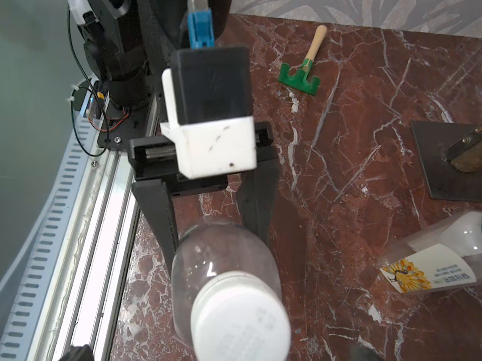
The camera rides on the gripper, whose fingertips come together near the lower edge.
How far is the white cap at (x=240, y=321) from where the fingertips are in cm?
~1.4 cm.
